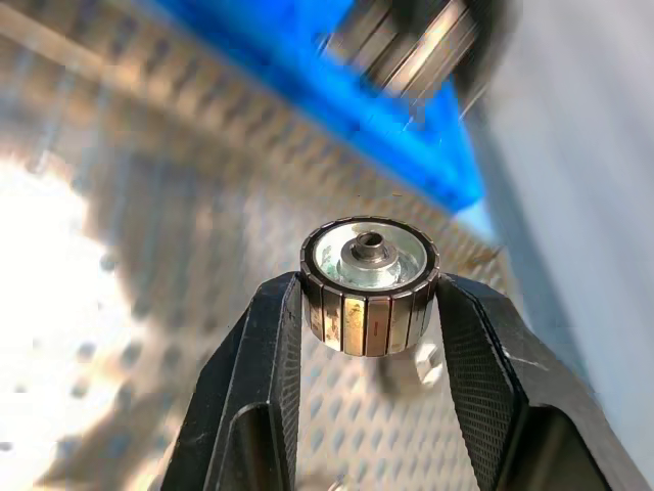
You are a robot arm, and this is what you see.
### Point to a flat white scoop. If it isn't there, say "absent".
absent

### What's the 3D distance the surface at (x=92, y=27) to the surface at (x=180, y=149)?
0.060 m

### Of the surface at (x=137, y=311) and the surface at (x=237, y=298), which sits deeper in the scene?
The surface at (x=237, y=298)

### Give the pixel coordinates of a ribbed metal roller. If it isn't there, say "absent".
(x=370, y=285)

